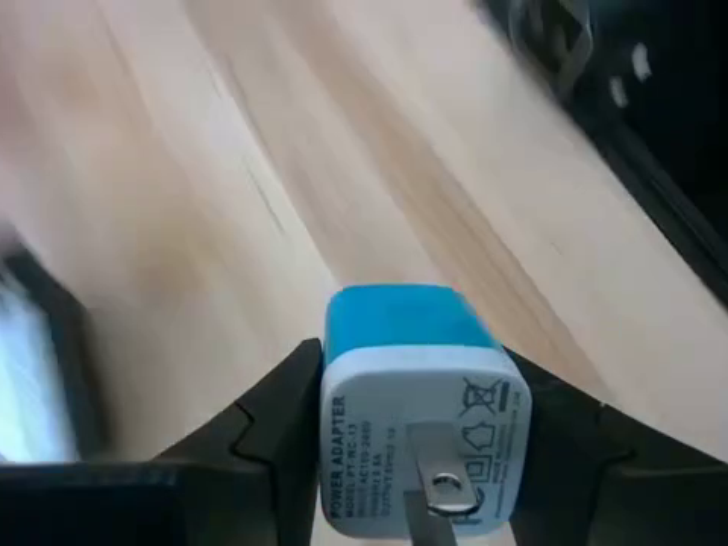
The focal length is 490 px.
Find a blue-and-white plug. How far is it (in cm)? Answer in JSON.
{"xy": [423, 385], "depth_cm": 7.1}
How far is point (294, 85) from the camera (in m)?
0.267
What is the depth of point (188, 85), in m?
0.273
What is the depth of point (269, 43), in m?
0.275
